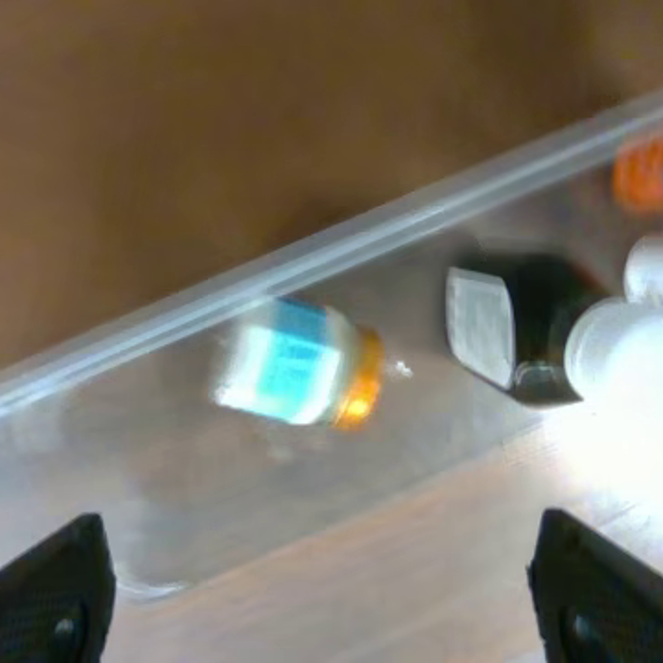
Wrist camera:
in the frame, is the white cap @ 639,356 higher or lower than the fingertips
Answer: higher
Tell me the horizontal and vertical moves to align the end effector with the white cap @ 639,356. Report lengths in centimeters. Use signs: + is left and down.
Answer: -8.0, +0.0
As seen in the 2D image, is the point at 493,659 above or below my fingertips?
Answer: below
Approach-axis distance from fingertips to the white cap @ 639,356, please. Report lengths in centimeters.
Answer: 6.3
